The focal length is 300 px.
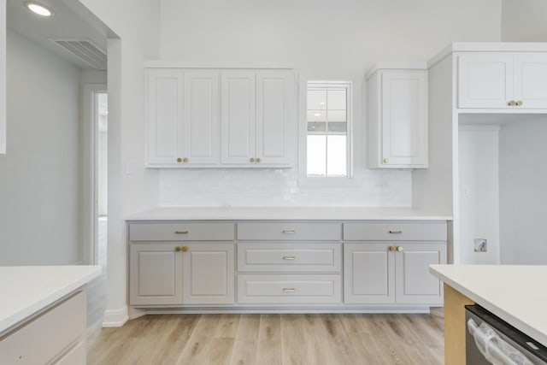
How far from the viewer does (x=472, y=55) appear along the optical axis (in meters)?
2.52

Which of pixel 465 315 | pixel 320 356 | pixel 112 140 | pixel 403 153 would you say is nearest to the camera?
pixel 465 315

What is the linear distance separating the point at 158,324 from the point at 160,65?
233 centimetres

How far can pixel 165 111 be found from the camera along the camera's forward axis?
292 cm

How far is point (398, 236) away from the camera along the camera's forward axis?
8.50ft

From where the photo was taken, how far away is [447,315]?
3.88 ft

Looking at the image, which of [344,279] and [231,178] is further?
[231,178]

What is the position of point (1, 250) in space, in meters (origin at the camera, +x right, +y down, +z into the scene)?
(-2.61, 0.66, 2.90)

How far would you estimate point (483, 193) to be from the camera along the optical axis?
123 inches

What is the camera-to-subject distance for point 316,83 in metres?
3.29

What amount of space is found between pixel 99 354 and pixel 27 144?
2327mm

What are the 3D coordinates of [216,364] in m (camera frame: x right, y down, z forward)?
(-0.37, 1.18, 1.96)

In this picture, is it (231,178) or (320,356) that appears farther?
(231,178)

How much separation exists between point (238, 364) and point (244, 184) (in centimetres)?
175

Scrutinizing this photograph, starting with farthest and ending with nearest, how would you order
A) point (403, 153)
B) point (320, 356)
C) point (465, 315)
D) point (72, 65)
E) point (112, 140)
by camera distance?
point (72, 65) → point (403, 153) → point (112, 140) → point (320, 356) → point (465, 315)

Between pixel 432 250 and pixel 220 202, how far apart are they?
6.78 ft

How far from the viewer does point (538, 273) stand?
3.65ft

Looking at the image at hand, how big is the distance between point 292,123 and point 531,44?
2.05m

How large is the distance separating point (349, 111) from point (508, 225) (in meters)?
1.96

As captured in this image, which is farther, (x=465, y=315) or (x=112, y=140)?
(x=112, y=140)

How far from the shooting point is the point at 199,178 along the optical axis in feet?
10.7

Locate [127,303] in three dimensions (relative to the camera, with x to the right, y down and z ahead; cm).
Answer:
(-123, 102, 255)

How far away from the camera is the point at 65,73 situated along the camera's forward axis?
3.57 m
